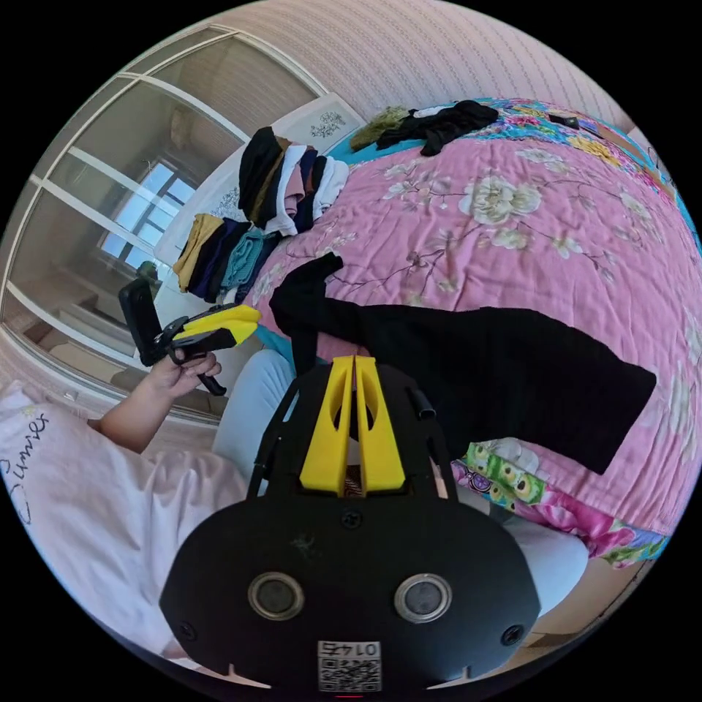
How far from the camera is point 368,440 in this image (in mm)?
70

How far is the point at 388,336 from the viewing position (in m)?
0.26

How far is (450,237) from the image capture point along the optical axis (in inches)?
11.25

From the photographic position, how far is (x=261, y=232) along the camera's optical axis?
0.63 metres

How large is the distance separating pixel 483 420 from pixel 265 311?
577 millimetres

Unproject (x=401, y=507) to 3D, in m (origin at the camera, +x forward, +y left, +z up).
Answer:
(0.045, -0.013, -0.040)

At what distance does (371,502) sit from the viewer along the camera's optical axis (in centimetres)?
4.7

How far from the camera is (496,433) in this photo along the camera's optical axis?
6.91 inches

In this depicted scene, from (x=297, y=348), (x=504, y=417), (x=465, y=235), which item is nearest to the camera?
(x=504, y=417)

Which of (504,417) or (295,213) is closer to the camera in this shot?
(504,417)

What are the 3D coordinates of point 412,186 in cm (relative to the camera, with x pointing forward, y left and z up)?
(39.0, -15.0, 42.6)

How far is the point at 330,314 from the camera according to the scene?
1.094 ft

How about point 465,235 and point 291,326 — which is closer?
point 465,235

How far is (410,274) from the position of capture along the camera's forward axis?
0.30 metres

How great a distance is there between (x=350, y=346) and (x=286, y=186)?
21.65 inches

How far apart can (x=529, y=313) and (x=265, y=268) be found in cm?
74.5

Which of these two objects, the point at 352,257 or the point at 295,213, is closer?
the point at 352,257

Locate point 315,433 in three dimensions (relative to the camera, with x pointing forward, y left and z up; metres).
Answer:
(0.073, 0.014, -0.028)

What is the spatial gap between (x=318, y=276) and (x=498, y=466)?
433 millimetres

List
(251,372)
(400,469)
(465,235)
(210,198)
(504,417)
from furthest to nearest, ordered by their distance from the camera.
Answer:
(210,198) > (251,372) > (465,235) > (504,417) > (400,469)

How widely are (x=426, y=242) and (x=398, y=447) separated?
0.35m

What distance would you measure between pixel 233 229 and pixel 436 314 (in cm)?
75.3

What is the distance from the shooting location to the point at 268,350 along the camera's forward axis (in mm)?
523
